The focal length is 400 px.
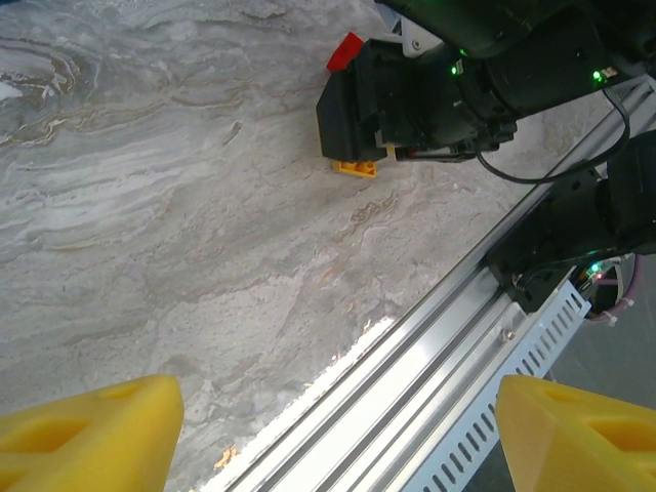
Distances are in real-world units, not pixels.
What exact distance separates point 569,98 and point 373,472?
266 mm

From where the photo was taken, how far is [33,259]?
0.24m

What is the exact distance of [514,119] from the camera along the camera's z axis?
0.21 m

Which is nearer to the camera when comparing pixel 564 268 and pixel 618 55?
pixel 618 55

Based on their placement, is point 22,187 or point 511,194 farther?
point 511,194

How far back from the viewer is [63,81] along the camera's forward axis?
0.27m

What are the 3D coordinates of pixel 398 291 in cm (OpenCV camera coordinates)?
(5.3, 3.7, 33.0)

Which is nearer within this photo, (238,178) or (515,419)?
(515,419)

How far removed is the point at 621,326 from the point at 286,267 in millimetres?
365

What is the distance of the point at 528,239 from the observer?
0.38 m

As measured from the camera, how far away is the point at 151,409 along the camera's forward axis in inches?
3.14

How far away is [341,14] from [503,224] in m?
0.25

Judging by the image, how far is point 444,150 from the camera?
0.26 meters

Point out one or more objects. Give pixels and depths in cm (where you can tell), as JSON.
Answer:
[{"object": "orange lego", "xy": [354, 167]}, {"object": "red lego", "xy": [345, 49], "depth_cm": 33.4}]

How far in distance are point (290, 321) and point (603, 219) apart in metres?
0.27

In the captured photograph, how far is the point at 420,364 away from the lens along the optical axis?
323 mm

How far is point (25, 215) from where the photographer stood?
246mm

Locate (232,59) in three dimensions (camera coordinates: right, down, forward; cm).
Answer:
(-8.1, -15.1, 32.3)
